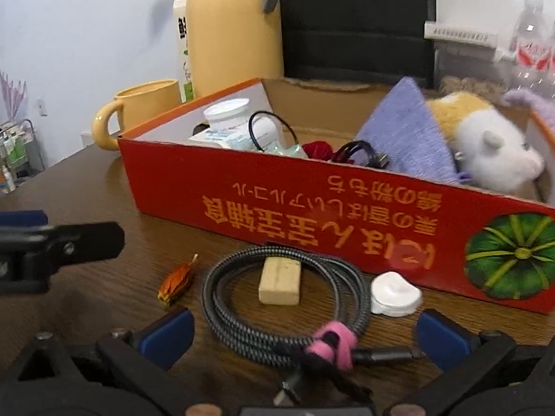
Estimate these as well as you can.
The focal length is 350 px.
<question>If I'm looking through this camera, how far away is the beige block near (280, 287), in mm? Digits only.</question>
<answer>184</answer>
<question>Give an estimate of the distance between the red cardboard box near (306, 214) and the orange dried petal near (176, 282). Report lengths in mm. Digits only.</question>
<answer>85</answer>
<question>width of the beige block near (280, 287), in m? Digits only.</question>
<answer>0.022</answer>
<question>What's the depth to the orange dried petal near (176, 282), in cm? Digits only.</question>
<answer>18.9</answer>
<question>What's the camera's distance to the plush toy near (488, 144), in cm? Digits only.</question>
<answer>19.3</answer>
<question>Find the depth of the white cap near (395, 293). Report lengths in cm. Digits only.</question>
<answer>18.0</answer>
